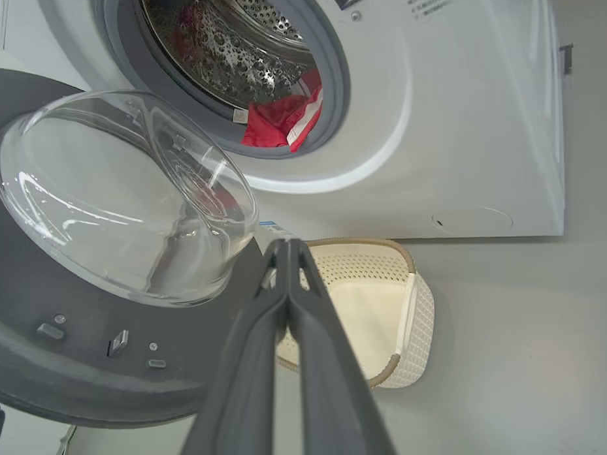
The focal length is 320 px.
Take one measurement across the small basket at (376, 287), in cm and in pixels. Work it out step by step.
True size ~ 21.2 cm
Edges: (355, 238), (417, 379)
Apparent size = sqrt((417 - 355)**2 + (379 - 238)**2) = 154 px
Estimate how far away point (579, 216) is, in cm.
42.2
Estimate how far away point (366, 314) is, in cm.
56.4
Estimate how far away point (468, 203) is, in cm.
41.7
